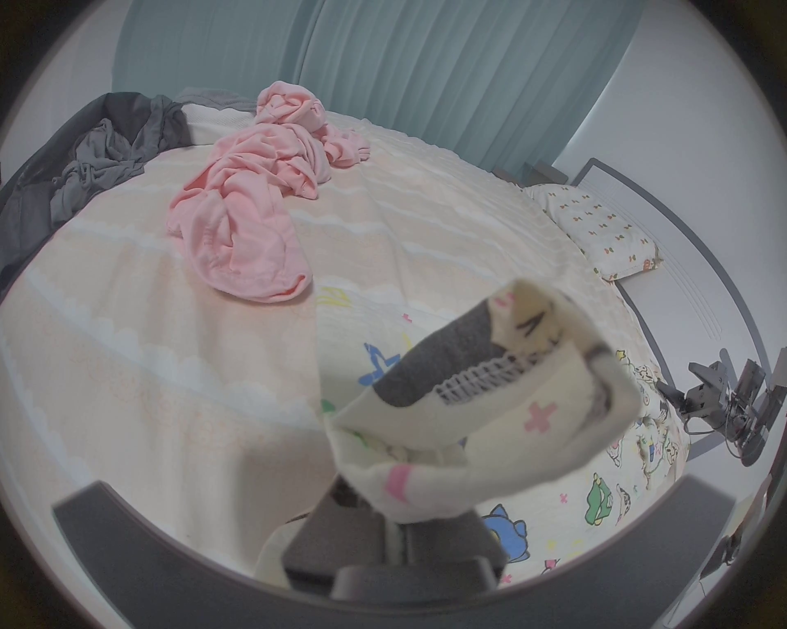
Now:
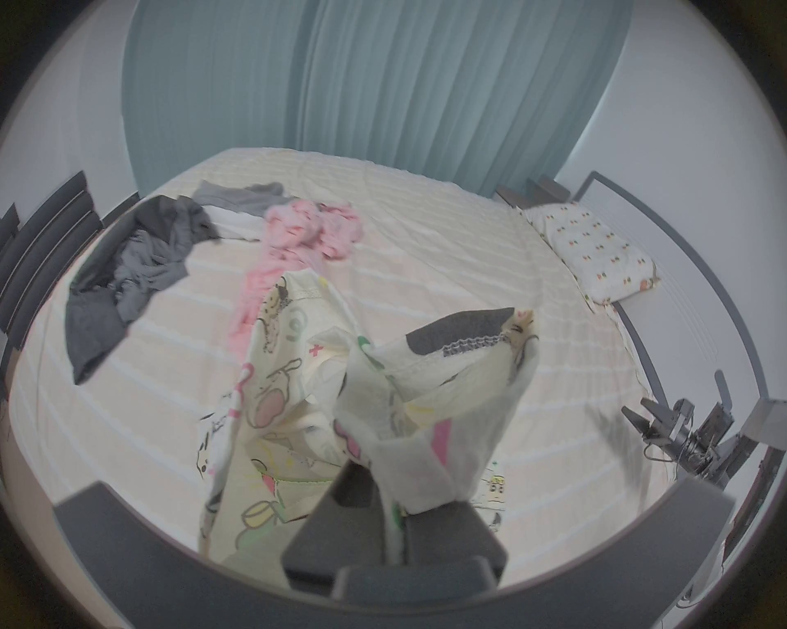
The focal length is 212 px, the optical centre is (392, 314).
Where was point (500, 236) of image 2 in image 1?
[510, 199]
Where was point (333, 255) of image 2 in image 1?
[337, 157]
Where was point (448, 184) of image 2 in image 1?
[449, 152]
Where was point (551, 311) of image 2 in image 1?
[574, 269]
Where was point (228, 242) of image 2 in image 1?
[201, 147]
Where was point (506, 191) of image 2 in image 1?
[503, 173]
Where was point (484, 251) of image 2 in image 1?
[500, 204]
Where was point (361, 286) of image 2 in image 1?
[375, 190]
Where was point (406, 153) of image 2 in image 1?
[405, 121]
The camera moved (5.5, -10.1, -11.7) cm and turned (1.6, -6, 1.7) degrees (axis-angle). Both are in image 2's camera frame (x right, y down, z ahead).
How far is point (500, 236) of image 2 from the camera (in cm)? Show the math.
Match in image 1: (510, 199)
Lens distortion: too large to triangulate
Estimated depth: about 68.6 cm
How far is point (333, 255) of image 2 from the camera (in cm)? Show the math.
Match in image 1: (337, 157)
Lens distortion: too large to triangulate
Estimated depth: about 38.4 cm
